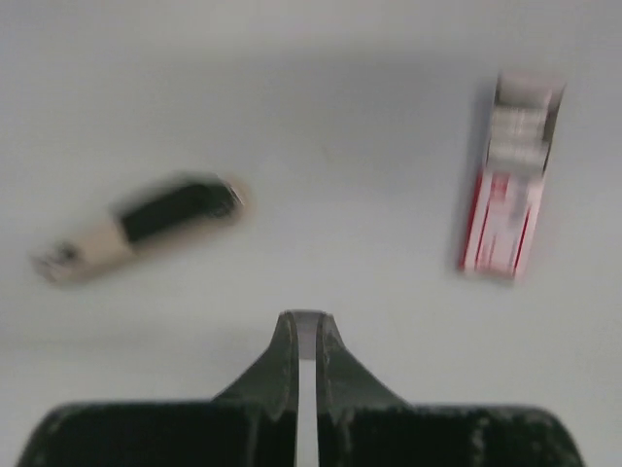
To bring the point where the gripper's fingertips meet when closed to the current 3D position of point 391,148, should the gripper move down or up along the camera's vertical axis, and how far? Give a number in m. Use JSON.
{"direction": "up", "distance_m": 0.079}

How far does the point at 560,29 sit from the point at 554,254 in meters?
0.15

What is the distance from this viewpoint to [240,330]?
282mm

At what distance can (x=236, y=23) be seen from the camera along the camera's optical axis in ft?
0.87

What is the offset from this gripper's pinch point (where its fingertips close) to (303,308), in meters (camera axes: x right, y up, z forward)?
(-0.001, -0.003, -0.041)

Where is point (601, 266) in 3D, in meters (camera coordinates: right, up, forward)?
(0.195, -0.020, 0.255)

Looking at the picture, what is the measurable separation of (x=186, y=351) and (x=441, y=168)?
0.23m

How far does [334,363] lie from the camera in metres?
0.07

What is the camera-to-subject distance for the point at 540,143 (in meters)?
0.25

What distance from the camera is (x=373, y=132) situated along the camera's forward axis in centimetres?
26.3

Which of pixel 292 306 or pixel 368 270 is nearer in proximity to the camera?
pixel 292 306

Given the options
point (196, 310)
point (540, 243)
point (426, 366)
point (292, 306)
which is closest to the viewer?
point (426, 366)

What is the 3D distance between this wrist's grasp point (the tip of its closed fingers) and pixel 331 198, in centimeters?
12.8

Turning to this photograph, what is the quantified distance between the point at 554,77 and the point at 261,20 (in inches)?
7.95

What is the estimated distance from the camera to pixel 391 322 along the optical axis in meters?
0.27

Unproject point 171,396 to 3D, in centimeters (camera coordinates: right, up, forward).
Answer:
(-1.2, -1.4, 3.2)

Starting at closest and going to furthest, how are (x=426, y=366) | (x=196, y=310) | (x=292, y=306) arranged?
1. (x=426, y=366)
2. (x=292, y=306)
3. (x=196, y=310)

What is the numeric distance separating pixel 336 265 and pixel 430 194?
0.08 metres

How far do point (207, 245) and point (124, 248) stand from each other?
2.31 inches

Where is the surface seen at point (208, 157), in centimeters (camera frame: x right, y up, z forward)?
(-7.7, 5.7, 27.4)

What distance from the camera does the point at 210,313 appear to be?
0.929 feet

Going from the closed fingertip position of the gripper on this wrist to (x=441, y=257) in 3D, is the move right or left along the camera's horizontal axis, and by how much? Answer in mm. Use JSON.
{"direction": "right", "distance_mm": 91}

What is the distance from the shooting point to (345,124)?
10.38 inches

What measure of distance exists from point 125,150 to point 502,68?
0.27m

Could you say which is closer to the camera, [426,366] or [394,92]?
[426,366]

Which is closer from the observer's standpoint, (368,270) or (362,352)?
(362,352)

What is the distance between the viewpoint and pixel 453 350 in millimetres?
268
